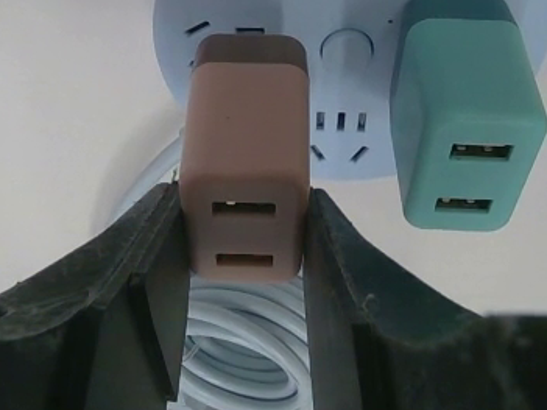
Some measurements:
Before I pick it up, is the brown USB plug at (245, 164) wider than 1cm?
yes
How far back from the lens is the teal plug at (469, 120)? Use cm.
12.5cm, roughly.
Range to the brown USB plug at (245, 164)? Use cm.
12.1cm, roughly.
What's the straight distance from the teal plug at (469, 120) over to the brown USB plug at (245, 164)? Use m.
Best guess: 0.047m.
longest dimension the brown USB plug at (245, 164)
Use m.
I make the brown USB plug at (245, 164) about 0.056m.
